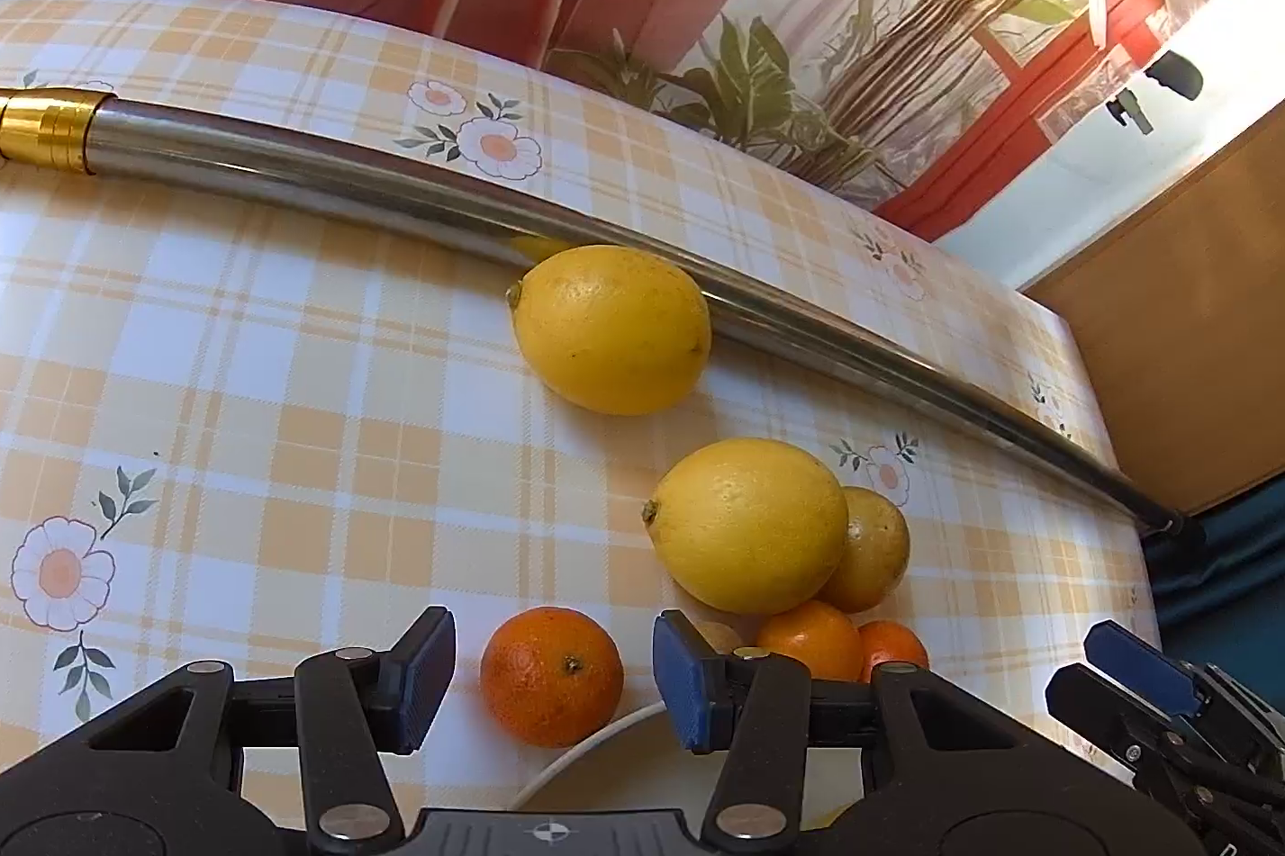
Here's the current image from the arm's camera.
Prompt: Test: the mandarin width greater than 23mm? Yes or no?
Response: yes

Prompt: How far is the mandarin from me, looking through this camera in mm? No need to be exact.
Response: Roughly 161mm from the viewpoint.

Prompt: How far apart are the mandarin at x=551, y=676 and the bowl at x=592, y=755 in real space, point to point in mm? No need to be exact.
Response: 23mm or so.

